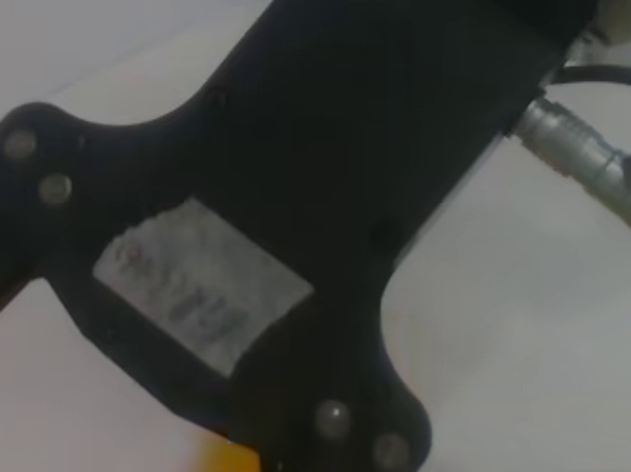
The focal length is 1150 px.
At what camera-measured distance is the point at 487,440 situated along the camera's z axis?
452 mm

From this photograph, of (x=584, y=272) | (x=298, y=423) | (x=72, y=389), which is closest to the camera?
(x=298, y=423)

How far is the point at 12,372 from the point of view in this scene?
0.456 m

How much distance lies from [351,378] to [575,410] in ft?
1.021

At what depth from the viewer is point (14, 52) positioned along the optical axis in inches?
25.87

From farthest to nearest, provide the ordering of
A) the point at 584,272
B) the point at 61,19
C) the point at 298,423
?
the point at 61,19 → the point at 584,272 → the point at 298,423

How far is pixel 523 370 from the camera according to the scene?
49.7 cm

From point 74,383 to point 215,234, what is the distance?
0.286 metres

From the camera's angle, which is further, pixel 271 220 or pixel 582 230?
pixel 582 230

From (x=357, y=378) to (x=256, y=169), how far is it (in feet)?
0.122

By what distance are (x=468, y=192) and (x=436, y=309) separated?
0.422 feet

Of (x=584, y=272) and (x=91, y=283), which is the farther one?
(x=584, y=272)

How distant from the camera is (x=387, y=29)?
19.1 centimetres

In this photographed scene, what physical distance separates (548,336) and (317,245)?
35.3cm

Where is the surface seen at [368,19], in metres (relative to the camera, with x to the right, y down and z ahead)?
(0.009, -0.035, 0.191)

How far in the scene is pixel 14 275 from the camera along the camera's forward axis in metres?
0.190

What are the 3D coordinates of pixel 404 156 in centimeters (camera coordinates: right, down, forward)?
(1.4, -1.3, 18.9)

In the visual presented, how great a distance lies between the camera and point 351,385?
0.604ft

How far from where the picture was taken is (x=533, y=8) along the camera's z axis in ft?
0.631

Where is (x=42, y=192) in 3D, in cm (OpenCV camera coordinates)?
(-4.4, -0.7, 18.5)

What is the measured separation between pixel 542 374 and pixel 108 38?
1.269ft

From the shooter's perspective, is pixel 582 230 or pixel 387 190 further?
pixel 582 230

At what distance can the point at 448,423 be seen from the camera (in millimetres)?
459
